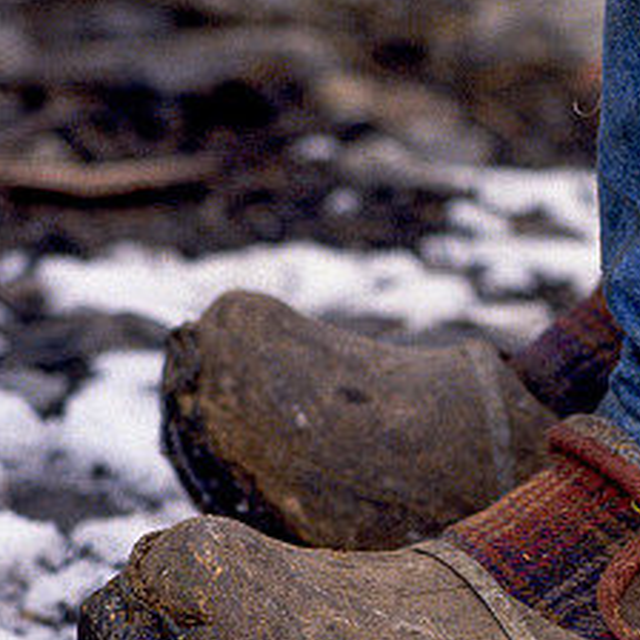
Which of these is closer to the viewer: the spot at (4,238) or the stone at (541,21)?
The spot at (4,238)
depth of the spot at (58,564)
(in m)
About 1.17 meters
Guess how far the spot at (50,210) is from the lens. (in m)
About 1.42 meters
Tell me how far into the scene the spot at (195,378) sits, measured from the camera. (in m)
About 1.12 meters
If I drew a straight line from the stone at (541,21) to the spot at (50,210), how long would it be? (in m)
About 0.34 meters
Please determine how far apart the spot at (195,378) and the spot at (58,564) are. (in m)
About 0.10 meters
